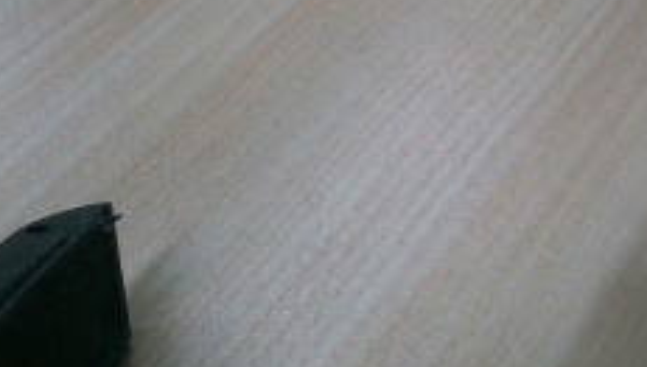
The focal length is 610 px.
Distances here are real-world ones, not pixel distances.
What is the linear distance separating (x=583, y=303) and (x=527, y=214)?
18 millimetres

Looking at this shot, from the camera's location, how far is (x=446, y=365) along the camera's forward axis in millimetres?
94

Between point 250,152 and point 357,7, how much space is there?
0.132ft

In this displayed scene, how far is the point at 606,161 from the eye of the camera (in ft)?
0.355

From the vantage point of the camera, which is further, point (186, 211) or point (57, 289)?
point (186, 211)

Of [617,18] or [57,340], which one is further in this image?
[617,18]

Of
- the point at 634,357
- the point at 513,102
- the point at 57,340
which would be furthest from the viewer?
the point at 513,102

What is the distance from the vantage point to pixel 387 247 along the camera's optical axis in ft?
0.340

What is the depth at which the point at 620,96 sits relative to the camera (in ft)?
0.375

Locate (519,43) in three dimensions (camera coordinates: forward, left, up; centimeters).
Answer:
(12.2, -4.0, 2.9)

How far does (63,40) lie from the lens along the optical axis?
128 millimetres

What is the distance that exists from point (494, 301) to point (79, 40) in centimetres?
9.6

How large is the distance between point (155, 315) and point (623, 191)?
0.083 m

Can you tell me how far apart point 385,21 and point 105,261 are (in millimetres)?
76

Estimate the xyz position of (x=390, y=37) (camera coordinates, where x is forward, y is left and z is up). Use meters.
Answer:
(0.124, -0.014, 0.030)

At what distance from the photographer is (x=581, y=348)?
0.308 feet

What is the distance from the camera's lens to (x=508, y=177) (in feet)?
0.354

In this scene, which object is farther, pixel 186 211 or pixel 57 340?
pixel 186 211

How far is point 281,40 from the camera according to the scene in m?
0.125

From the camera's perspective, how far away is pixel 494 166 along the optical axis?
0.109 metres

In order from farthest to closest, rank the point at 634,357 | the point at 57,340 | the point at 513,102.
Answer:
the point at 513,102, the point at 634,357, the point at 57,340

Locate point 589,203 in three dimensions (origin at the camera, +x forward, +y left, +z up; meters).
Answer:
(0.105, -0.047, -0.003)

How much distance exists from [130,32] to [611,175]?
0.325 feet
